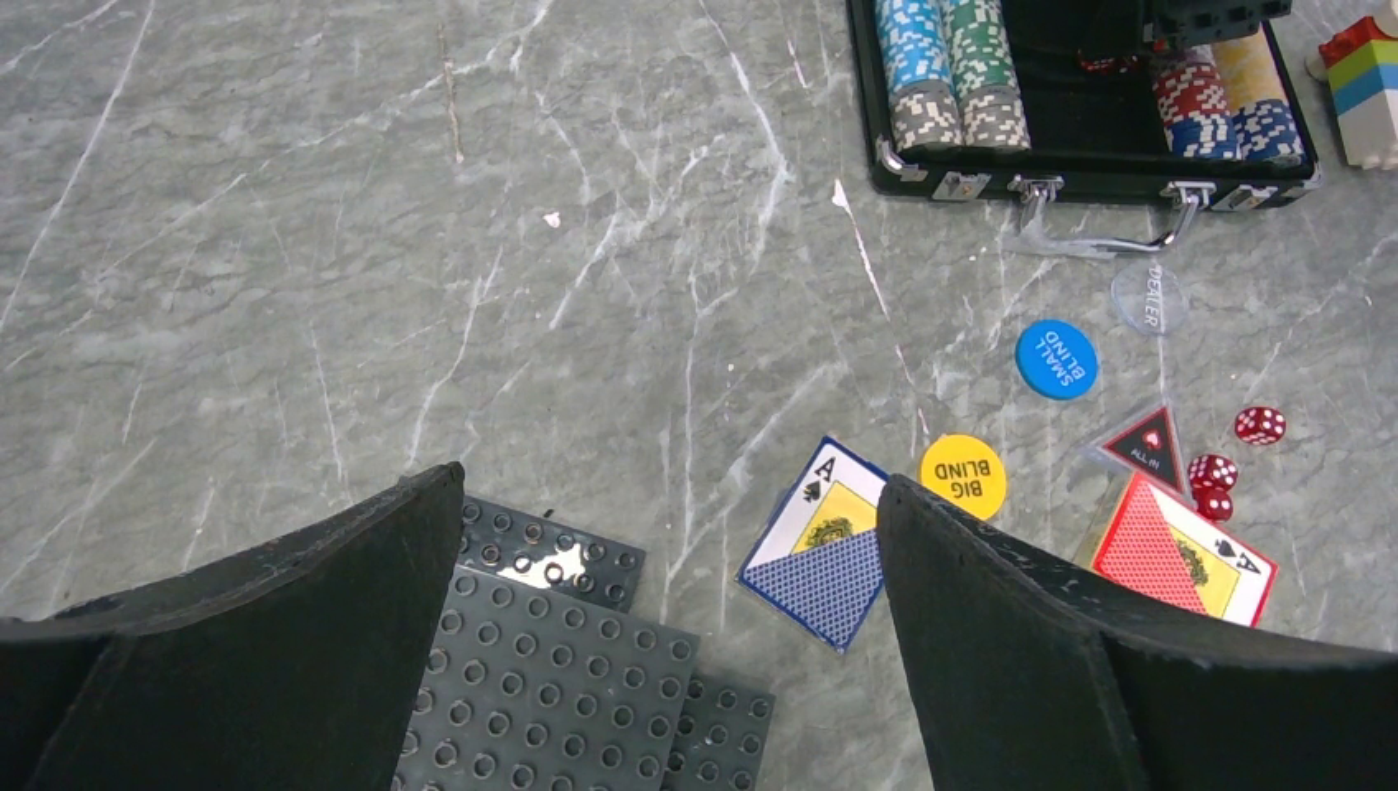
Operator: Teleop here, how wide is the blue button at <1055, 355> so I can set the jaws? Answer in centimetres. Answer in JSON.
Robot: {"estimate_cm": 5.0}
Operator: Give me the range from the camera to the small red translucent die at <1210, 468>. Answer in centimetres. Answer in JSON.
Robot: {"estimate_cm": 40.2}
